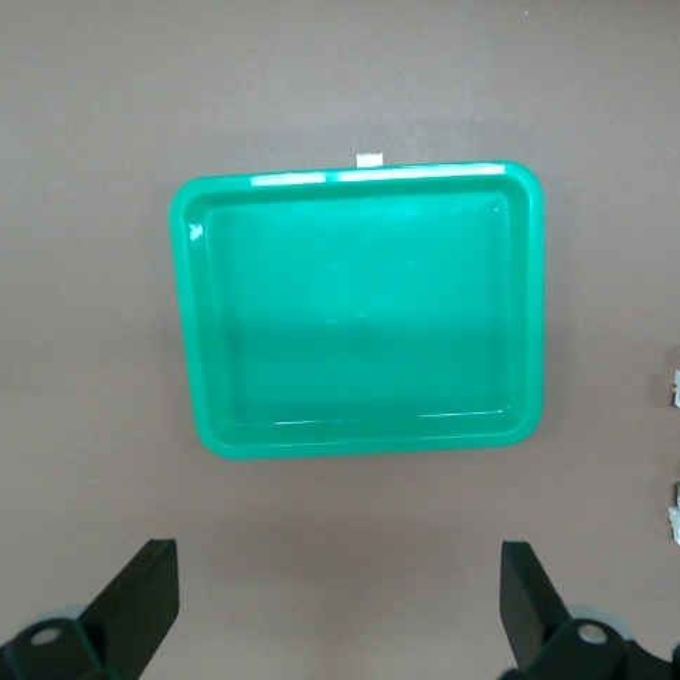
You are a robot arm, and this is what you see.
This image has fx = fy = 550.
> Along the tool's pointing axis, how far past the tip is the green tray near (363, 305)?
The along-axis distance from the fingertips to the green tray near (363, 305) works out to 0.371 m.
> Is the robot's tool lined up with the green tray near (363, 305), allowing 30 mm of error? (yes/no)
No
